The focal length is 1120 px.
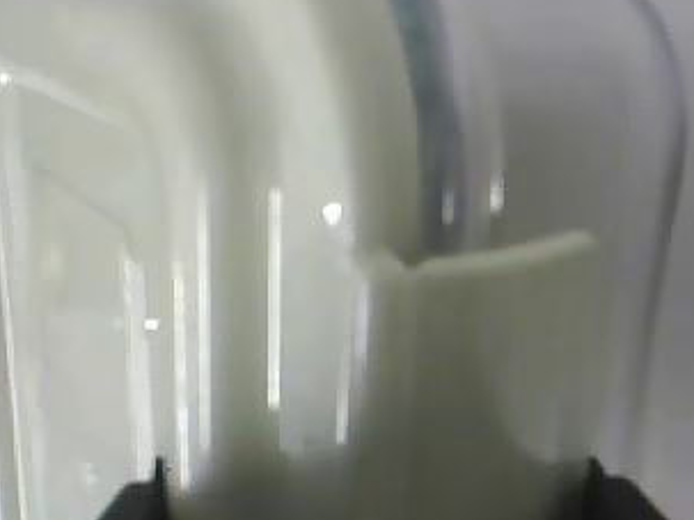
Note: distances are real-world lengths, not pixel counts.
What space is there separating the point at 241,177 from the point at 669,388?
71 mm

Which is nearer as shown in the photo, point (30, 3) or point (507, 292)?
point (507, 292)

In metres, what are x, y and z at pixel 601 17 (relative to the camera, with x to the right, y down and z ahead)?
(0.030, -0.029, 0.135)

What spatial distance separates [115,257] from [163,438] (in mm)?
18

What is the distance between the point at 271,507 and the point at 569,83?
0.213 ft

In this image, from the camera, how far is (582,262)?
0.09 metres

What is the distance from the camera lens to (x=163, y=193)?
0.10 meters

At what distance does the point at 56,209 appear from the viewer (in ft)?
0.39

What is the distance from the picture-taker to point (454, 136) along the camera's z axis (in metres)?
0.09

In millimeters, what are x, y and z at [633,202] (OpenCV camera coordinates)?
(34, -7, 134)

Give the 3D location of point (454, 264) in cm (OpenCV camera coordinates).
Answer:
(0.8, 0.0, 8.8)

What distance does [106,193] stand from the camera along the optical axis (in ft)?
0.35

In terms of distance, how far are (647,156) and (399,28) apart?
0.05 m

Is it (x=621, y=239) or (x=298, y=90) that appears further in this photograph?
(x=621, y=239)

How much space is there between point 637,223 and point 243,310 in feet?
0.20

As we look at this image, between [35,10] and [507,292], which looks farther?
[35,10]

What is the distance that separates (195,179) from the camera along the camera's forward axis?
9.3 centimetres

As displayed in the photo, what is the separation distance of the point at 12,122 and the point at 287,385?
0.05m

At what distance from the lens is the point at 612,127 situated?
0.436ft

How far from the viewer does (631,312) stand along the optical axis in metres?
0.14

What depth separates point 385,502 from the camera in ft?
0.30
